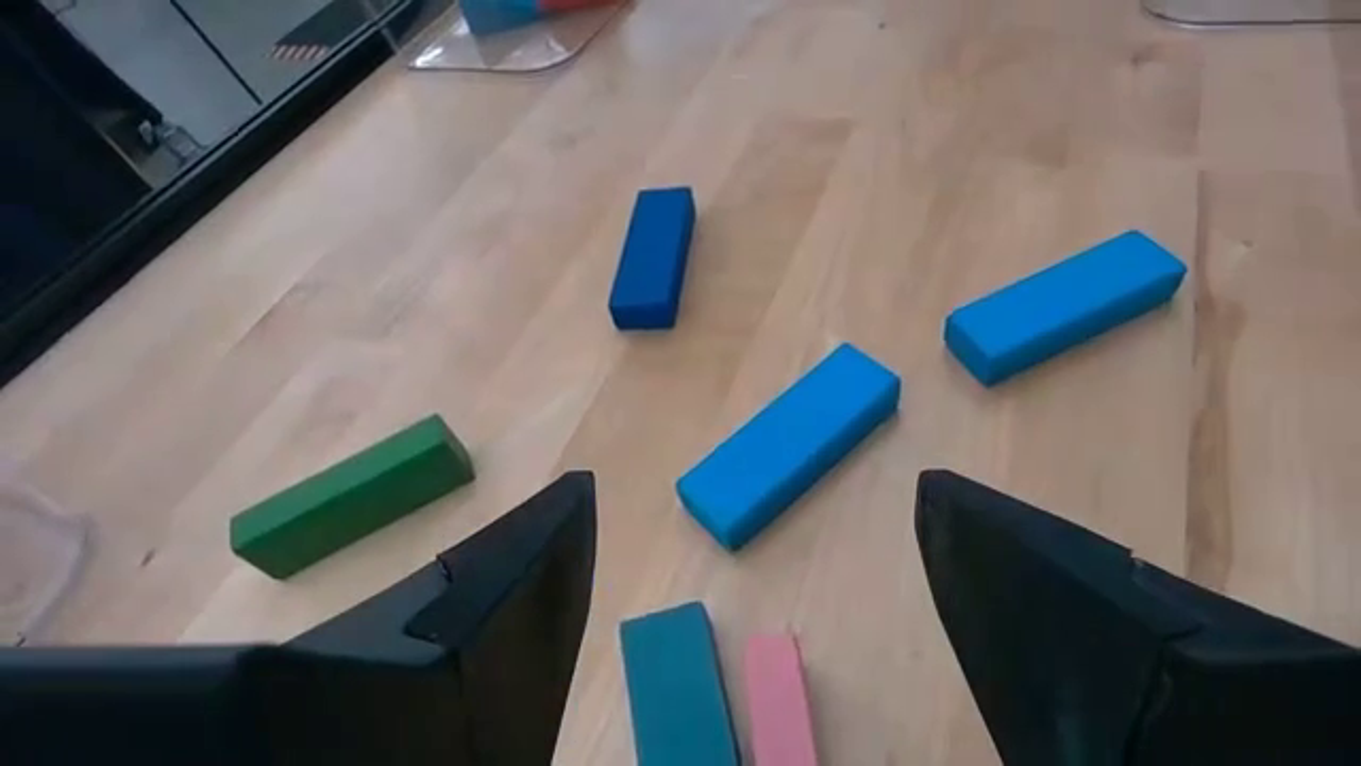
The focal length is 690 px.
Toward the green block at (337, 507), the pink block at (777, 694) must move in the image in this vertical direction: up.
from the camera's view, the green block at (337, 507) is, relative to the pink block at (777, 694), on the left.
